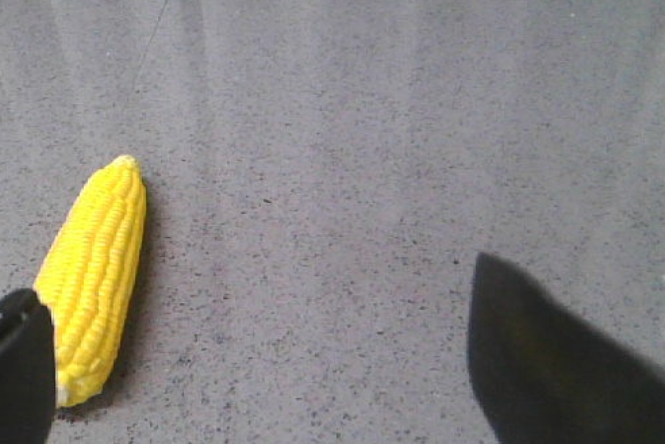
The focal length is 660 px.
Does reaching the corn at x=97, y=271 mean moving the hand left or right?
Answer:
left
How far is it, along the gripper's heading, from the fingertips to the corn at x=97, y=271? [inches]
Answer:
7.7
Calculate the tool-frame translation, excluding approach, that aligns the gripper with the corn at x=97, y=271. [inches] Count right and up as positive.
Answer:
[-3.2, -4.1]
